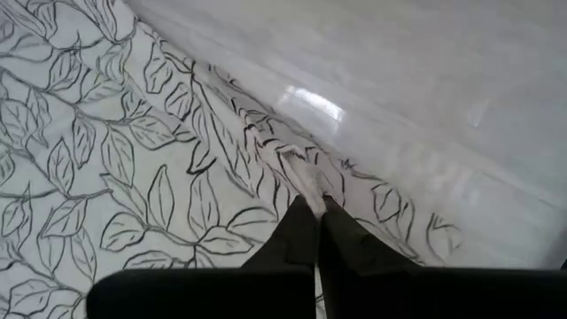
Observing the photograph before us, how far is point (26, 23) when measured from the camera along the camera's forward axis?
28.3 cm

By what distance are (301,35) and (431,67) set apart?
101mm

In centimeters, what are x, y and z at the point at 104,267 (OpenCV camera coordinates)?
(-15.8, 9.2, 24.6)

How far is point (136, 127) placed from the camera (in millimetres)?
250

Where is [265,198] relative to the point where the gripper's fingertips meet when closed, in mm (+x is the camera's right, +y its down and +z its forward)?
(-26, 11, 111)

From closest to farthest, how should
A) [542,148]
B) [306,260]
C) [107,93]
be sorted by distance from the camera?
[306,260]
[542,148]
[107,93]

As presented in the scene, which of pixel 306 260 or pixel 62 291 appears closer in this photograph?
pixel 306 260

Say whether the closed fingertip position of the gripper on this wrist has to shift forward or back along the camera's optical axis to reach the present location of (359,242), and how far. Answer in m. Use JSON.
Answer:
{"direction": "back", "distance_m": 0.040}

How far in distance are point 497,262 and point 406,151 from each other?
0.308 ft

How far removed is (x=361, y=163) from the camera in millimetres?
210

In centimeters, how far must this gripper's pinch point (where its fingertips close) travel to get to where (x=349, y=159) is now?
11.1

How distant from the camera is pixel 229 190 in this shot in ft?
0.750

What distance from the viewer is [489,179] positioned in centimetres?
19.3

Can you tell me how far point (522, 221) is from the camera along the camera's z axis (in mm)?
187

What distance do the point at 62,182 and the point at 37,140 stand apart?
51 millimetres

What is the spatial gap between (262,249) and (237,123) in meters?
0.160

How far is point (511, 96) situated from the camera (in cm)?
19.4

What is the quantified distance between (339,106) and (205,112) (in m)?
0.105

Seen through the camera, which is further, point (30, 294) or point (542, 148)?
point (30, 294)

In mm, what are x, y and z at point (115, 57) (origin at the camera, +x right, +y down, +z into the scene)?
(-154, -94, 257)

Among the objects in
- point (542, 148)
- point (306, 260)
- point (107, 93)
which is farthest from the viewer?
point (107, 93)

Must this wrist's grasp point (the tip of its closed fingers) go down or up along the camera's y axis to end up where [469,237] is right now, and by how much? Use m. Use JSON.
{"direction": "down", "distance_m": 0.033}

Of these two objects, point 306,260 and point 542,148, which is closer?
point 306,260

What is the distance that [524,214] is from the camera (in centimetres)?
18.7

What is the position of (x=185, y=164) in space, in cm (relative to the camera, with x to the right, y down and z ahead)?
(-8.3, 0.3, 23.7)

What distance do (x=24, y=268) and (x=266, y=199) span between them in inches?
9.54

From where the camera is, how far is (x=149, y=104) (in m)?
0.250
